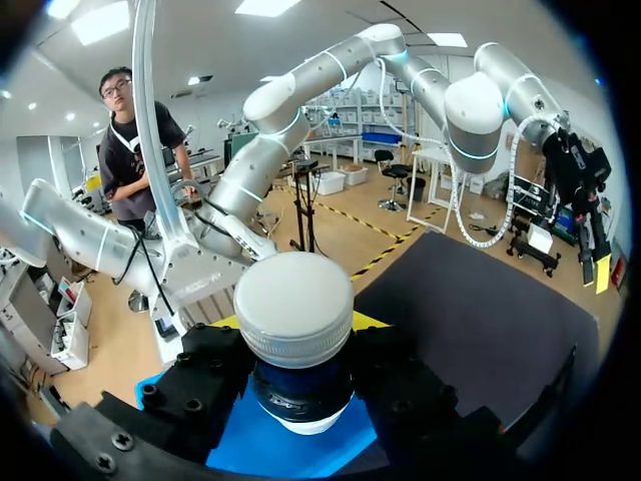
(1) checking depth order, the bottle at 293,312 or the spot at pixel 426,270 nearer the camera?
Solution: The bottle at 293,312
(2) What's the camera's distance to the spot at pixel 286,360?
Solution: 6.7 cm
(3) Does the spot at pixel 368,289 lie beyond 70 cm of the camera?
Solution: No
(4) How far away does the spot at pixel 442,159 sit from the point where this was shot?
Solution: 153.7 cm
